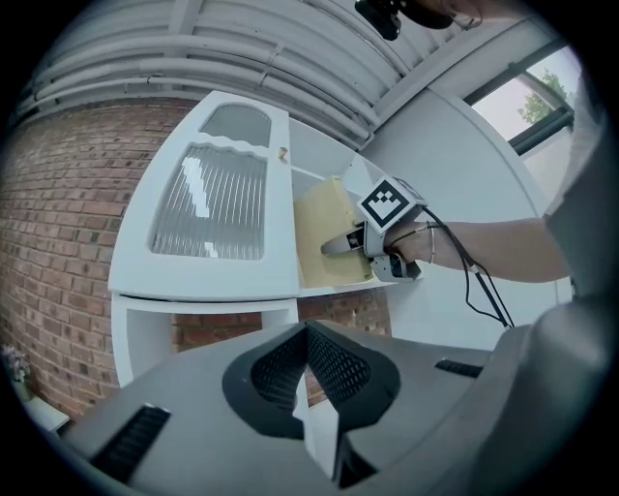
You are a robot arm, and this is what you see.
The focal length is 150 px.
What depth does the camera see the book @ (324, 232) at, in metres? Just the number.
0.307
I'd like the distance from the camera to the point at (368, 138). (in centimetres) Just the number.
111.5
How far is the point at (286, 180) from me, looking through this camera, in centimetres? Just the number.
31.3
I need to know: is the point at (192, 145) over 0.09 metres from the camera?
Yes.
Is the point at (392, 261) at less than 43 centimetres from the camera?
Yes.
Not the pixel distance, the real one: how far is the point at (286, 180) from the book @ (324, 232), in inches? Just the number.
5.8
